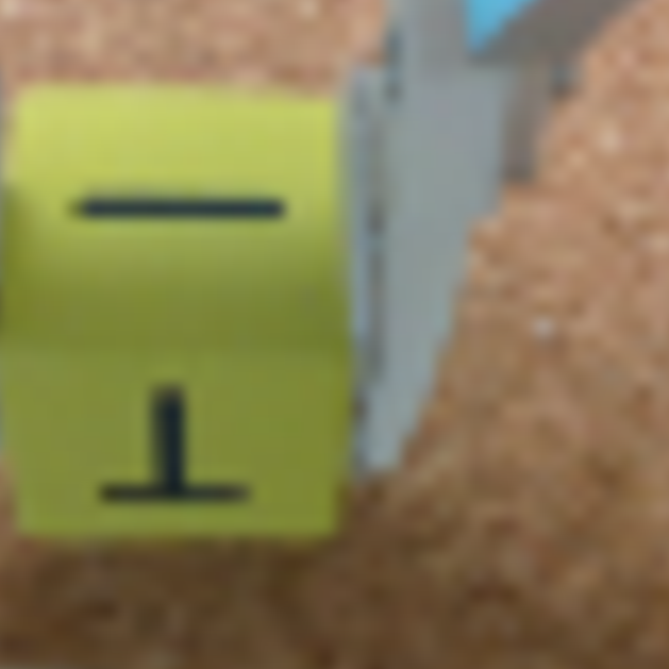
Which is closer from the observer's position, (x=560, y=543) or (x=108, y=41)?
(x=560, y=543)

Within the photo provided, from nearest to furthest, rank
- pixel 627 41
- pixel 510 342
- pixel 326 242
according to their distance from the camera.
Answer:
pixel 326 242 → pixel 510 342 → pixel 627 41

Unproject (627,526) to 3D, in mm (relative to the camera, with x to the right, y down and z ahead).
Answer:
(33, 22, 203)

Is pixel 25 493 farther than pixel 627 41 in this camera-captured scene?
No

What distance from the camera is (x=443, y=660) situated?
19.4 cm

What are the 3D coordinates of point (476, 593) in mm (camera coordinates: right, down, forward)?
(16, 29, 198)

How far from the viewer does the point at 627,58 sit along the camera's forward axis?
24.6cm

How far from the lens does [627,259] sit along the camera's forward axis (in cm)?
22.6

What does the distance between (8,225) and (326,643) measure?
2.31 inches

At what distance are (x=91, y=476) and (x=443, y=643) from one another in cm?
4.6

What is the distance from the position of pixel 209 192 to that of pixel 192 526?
0.038 m

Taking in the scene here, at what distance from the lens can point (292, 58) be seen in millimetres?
247

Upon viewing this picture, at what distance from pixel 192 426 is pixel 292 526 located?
0.054ft

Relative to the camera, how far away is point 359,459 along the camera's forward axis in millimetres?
203

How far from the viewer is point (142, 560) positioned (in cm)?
20.0

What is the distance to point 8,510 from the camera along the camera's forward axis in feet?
0.671

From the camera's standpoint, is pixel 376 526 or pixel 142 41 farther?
pixel 142 41

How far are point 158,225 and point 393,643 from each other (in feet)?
0.175

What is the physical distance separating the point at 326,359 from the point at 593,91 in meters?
0.074

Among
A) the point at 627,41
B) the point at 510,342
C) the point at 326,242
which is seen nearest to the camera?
the point at 326,242

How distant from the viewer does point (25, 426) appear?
199 mm

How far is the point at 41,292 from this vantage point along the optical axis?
19.1 centimetres

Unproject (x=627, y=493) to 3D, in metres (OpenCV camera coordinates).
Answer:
(0.034, 0.018, 0.206)
